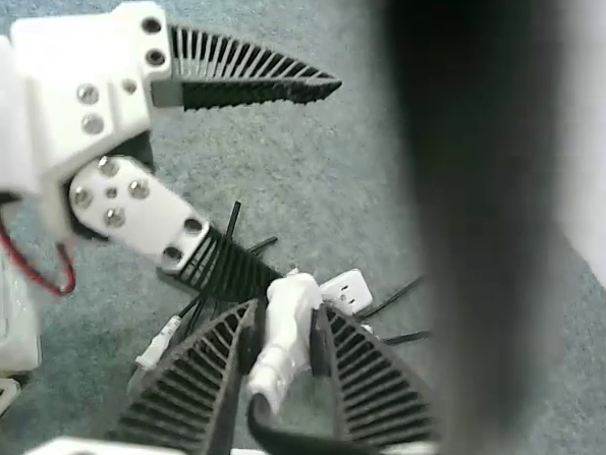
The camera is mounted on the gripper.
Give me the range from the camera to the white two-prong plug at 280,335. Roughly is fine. 12 cm
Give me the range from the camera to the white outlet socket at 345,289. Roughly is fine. 35 cm
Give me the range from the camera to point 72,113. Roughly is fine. 13 cm
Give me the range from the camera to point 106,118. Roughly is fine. 13 cm
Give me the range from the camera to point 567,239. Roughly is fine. 47 cm
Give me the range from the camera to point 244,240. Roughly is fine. 37 cm
